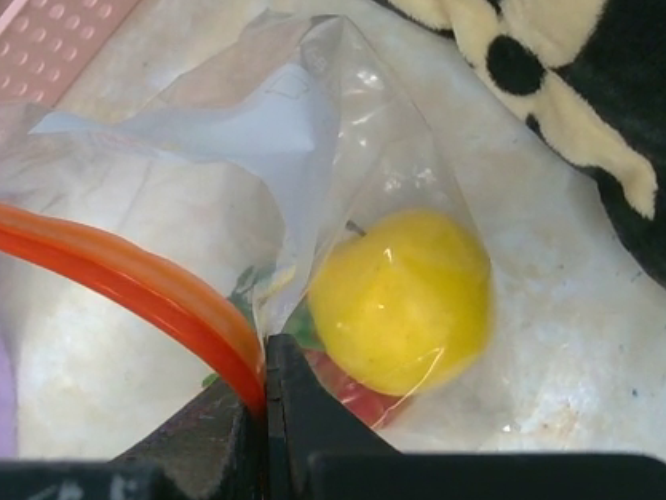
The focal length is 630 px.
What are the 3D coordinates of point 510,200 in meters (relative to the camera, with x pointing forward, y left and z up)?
(0.321, -0.088, 0.025)

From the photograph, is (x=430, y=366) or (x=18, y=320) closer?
(x=430, y=366)

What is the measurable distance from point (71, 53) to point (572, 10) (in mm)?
255

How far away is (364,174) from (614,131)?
114 millimetres

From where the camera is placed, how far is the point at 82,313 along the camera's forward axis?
0.349m

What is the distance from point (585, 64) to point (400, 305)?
0.372 feet

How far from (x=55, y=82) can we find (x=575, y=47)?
0.879ft

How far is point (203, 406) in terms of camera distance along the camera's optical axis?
0.096m

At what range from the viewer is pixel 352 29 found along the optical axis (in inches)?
12.93

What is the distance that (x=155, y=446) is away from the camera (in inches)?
3.16

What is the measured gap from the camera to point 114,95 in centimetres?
35.1

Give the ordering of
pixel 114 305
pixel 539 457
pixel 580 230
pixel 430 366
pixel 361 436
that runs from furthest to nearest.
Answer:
1. pixel 114 305
2. pixel 580 230
3. pixel 430 366
4. pixel 361 436
5. pixel 539 457

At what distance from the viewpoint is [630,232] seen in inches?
10.87

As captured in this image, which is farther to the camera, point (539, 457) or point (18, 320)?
point (18, 320)

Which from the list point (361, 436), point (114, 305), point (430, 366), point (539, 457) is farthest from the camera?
point (114, 305)

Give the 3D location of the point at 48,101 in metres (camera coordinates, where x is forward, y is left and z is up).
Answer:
(0.351, 0.165, 0.086)

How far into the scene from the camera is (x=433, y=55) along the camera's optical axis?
0.327 metres

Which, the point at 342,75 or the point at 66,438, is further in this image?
the point at 66,438

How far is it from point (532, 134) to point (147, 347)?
23.3 centimetres

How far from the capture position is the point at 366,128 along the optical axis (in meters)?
0.319

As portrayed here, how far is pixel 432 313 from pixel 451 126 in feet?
0.378

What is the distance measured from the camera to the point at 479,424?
1.049 feet

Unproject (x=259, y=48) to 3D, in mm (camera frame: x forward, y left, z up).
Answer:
(332, 39, 107)
